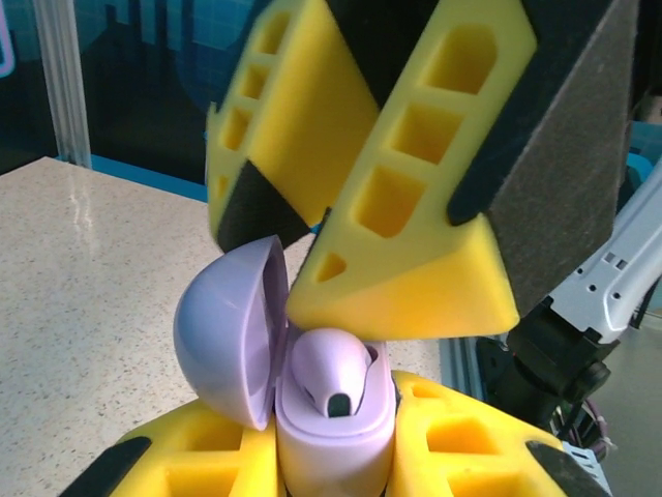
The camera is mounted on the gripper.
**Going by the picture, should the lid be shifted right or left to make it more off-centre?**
left

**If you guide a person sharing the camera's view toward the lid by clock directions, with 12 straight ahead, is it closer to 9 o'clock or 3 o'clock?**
9 o'clock

